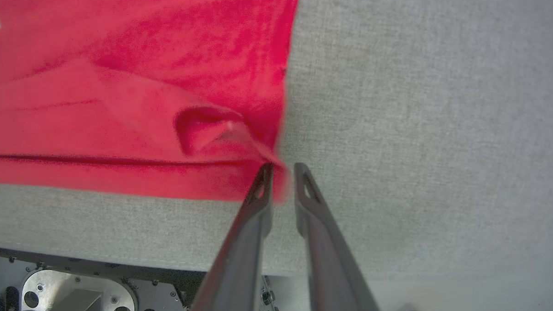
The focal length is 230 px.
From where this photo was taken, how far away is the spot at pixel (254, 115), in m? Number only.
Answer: 0.120
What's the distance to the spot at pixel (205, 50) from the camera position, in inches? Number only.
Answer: 4.5
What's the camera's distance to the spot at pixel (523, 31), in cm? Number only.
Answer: 13.1
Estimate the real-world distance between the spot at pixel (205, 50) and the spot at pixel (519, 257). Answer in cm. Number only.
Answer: 27.0
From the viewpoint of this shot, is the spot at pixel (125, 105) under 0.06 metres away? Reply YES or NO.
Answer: NO
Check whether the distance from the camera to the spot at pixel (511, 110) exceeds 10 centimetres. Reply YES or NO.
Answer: YES
